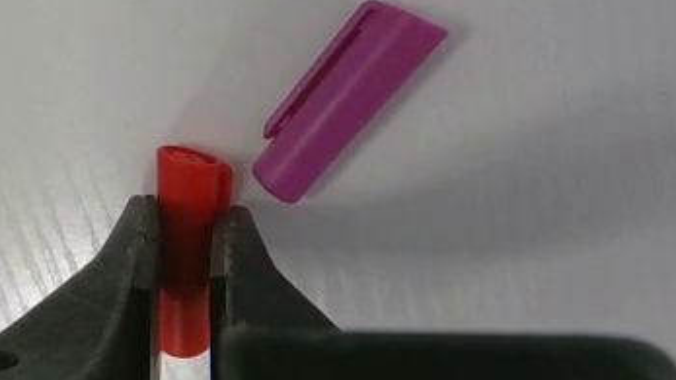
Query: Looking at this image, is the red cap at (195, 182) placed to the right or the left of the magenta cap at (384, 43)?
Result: left
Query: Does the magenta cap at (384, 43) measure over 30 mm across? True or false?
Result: false
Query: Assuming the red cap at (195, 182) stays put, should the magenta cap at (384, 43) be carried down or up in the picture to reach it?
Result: down
